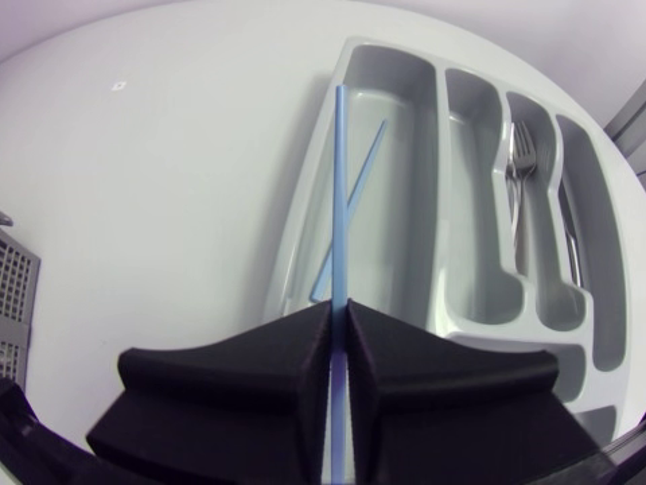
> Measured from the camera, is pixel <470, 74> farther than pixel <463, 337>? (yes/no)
yes
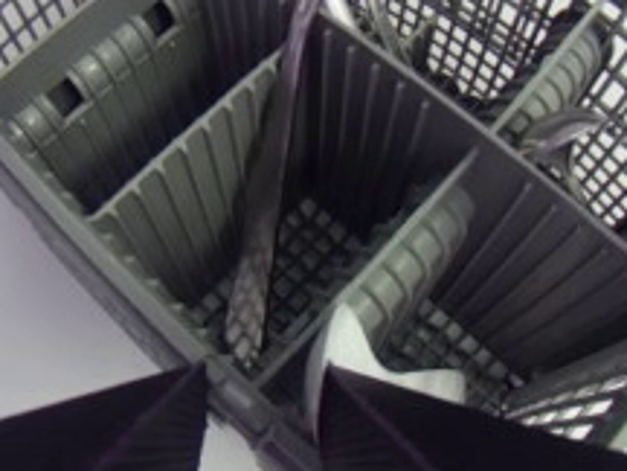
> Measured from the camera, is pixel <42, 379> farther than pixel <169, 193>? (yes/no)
yes
